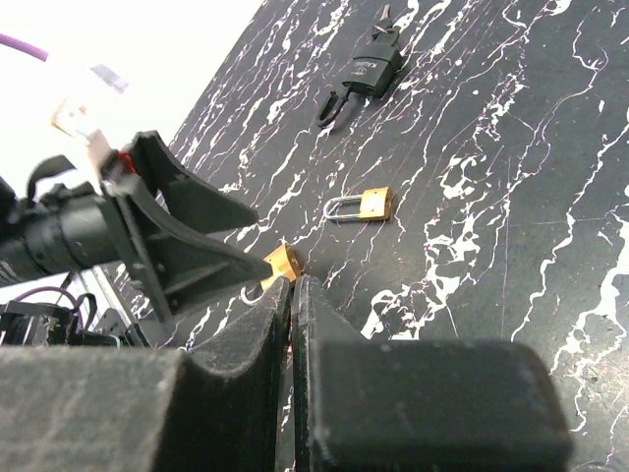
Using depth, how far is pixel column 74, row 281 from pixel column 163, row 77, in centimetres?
41 cm
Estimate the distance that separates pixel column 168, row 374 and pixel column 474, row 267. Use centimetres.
29 cm
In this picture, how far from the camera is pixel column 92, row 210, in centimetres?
26 cm
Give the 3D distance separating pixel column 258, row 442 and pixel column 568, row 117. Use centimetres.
33 cm
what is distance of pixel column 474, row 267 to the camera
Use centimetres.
29 cm
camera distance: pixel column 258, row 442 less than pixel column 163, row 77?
yep
